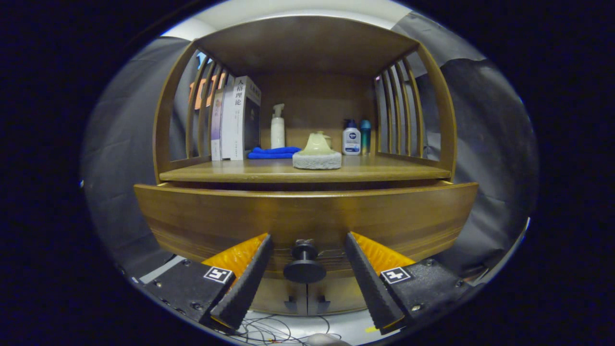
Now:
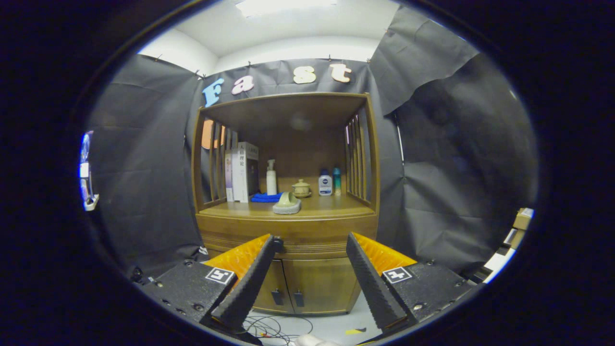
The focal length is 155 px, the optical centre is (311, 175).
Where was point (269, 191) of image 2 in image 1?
[274, 145]
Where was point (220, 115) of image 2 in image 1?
[218, 43]
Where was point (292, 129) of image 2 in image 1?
[309, 71]
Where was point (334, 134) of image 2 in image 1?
[361, 83]
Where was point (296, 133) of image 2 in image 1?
[314, 77]
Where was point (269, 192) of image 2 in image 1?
[274, 146]
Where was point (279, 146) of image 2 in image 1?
[290, 90]
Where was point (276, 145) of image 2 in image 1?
[287, 89]
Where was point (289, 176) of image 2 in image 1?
[303, 128]
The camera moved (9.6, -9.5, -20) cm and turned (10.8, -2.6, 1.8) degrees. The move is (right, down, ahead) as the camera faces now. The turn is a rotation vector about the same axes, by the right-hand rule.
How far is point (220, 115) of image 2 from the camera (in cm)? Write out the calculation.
Same point in image 1: (218, 43)
Lens distortion: too large to triangulate
Depth ≈ 46.1 cm
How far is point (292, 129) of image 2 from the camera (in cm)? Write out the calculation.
Same point in image 1: (309, 71)
Lens distortion: too large to triangulate
Depth ≈ 72.7 cm
